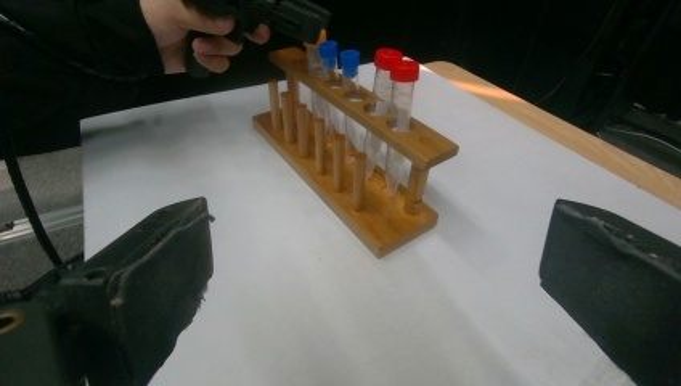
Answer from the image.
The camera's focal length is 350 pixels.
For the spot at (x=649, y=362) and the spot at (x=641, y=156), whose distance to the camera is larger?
The spot at (x=641, y=156)
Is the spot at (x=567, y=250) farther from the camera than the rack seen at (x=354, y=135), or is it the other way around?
The rack seen at (x=354, y=135)
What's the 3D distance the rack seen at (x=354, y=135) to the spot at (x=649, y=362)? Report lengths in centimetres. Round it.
30 cm
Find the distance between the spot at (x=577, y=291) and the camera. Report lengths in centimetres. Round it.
8 cm
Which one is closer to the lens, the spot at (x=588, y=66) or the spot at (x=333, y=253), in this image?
The spot at (x=333, y=253)
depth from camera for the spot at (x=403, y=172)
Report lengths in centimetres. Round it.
36 cm
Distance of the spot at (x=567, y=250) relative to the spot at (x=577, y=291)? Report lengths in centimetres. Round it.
1 cm
